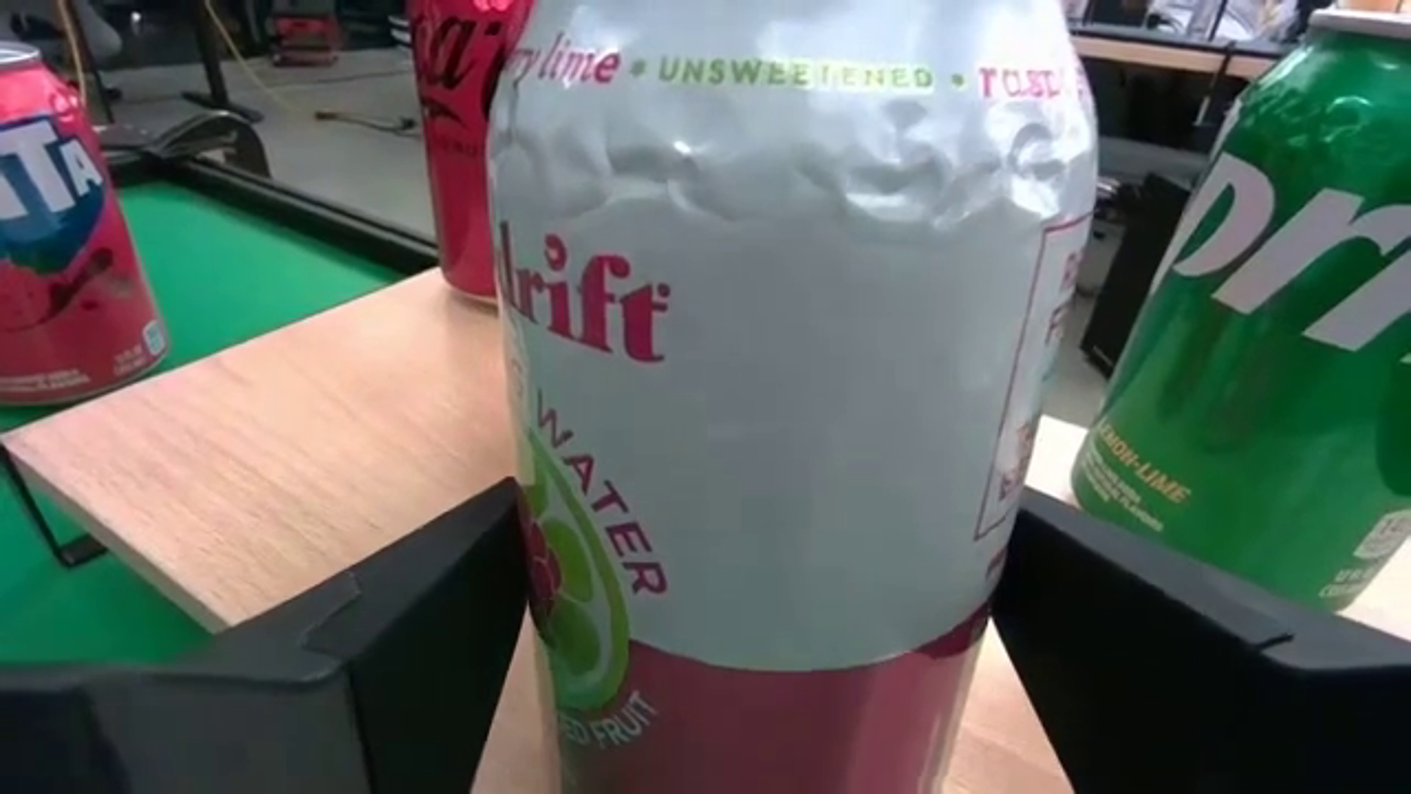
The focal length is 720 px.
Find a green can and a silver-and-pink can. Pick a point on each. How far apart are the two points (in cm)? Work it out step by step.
Green can: pixel (1268, 331), depth ~ 13.7 cm
Silver-and-pink can: pixel (759, 378), depth ~ 6.1 cm
Gap across the image ~ 10.5 cm
Depth gap = 13.7 - 6.1 = 7.6 cm
Straight-line distance = sqrt(gap across the image**2 + depth gap**2) = sqrt(10.5**2 + 7.6**2) = 13.0 cm
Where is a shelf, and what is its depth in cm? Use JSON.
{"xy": [267, 462], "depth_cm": 19.3}
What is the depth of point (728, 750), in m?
0.079
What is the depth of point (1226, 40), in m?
2.113
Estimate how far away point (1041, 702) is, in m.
0.089
